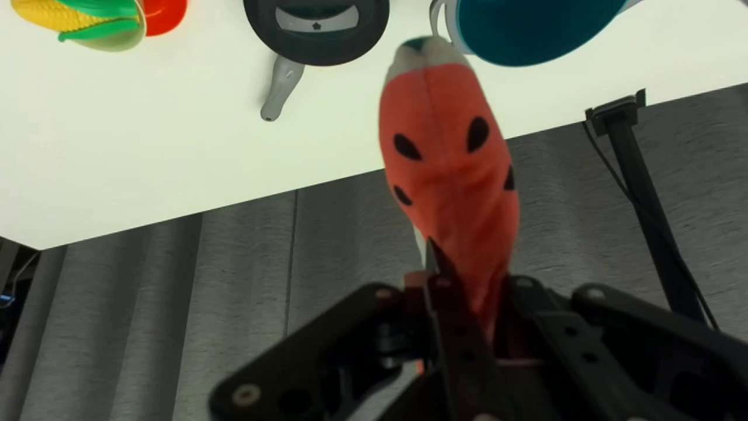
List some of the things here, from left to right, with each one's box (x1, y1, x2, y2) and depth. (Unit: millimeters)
gray curtain: [0, 86, 748, 421]; 1022 mm
black toy frying pan: [244, 0, 389, 66]; 358 mm
teal mug: [430, 0, 642, 67]; 337 mm
black metal stand: [586, 90, 706, 323]; 525 mm

